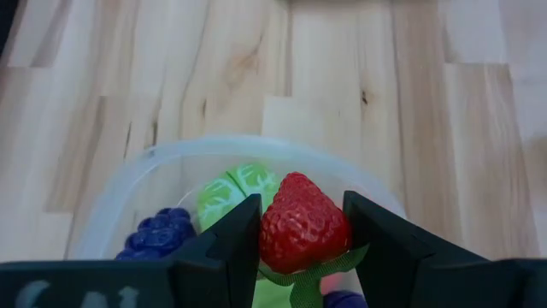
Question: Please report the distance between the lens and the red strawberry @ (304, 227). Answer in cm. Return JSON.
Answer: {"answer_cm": 8.3}

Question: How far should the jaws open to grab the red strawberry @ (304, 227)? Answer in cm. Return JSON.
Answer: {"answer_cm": 2.9}

